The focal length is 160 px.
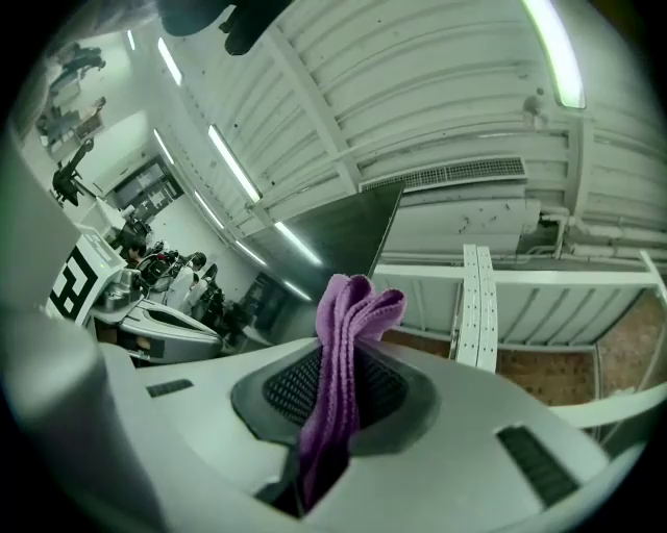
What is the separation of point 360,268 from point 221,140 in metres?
2.386

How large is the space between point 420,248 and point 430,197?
45.8 centimetres

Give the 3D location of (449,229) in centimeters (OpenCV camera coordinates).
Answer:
(86.5, -26.5, 104.1)

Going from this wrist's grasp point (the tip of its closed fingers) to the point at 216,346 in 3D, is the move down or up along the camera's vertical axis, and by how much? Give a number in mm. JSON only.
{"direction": "down", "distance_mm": 25}

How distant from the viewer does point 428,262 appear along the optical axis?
1.288m

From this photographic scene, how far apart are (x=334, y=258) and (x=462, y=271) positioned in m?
0.529

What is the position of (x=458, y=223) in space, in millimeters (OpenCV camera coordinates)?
(894, -301, 973)

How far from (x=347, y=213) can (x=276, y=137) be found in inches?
78.32

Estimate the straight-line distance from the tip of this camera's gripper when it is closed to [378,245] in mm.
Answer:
113

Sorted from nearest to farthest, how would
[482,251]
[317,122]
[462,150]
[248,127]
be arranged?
[482,251]
[462,150]
[317,122]
[248,127]

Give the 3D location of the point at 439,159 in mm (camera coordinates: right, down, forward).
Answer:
(812, -828, 980)

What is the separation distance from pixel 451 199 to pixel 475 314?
3.127 feet

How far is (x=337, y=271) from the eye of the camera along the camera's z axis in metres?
0.178

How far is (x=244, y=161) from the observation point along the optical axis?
2.001 meters

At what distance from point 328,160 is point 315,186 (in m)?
0.632

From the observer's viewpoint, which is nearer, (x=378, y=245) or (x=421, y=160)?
(x=378, y=245)

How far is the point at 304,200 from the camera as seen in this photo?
208.9 cm

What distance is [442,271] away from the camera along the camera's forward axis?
0.520 m

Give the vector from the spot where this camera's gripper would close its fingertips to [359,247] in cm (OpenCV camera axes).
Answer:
(3.4, -7.3, 8.2)

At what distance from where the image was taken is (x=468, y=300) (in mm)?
394

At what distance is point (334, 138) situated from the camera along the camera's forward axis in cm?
111.2

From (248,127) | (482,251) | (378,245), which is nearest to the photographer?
(378,245)

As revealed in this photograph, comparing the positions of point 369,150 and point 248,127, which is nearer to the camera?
point 369,150

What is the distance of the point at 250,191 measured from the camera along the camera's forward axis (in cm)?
179.6

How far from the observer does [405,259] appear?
4.635ft

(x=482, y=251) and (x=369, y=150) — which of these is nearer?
(x=482, y=251)

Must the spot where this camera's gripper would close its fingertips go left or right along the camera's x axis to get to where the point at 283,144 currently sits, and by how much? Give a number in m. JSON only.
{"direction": "left", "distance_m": 0.605}
